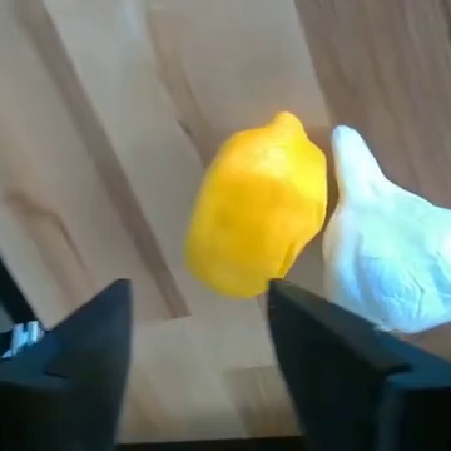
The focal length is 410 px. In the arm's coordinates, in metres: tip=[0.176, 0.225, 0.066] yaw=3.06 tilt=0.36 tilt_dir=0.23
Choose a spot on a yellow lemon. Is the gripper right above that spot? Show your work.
Yellow lemon: pixel (258, 207)
Where the gripper would land: (232, 245)
Gap right in the picture ≈ 0.007 m
Gap up in the picture ≈ 0.014 m
Picture right, in the arm's axes = (cos(yaw), sin(yaw)) = (cos(3.06), sin(3.06)) = (-0.997, 0.082)
Picture up, in the arm's axes = (-sin(yaw), cos(yaw)) = (-0.082, -0.997)
Move = gap right × picture right + gap up × picture up = 0.007 × (-0.997, 0.082) + 0.014 × (-0.082, -0.997) = (-0.008, -0.013) m
New position = tip + move = (0.176, 0.225) + (-0.008, -0.013) = (0.168, 0.212) m
Distance to move = √((-0.008)² + (-0.013)²) = 0.015 m
Lined up (within 0.02 m)? 0.015 < 0.02, so yes
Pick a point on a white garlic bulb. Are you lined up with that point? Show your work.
White garlic bulb: pixel (412, 252)
Where the gripper would land: (232, 245)
Gap right in the picture ≈ 0.050 m
Gap up in the picture ≈ 0.009 m
Picture right, in the arm's axes = (cos(yaw), sin(yaw)) = (cos(3.06), sin(3.06)) = (-0.997, 0.082)
Picture up, in the arm's axes = (-sin(yaw), cos(yaw)) = (-0.082, -0.997)
Move = gap right × picture right + gap up × picture up = 0.050 × (-0.997, 0.082) + 0.009 × (-0.082, -0.997) = (-0.051, -0.005) m
New position = tip + move = (0.176, 0.225) + (-0.051, -0.005) = (0.125, 0.220) m
Distance to move = √((-0.051)² + (-0.005)²) = 0.051 m
Lined up (within 0.02 m)? 0.051 ≥ 0.02, so no
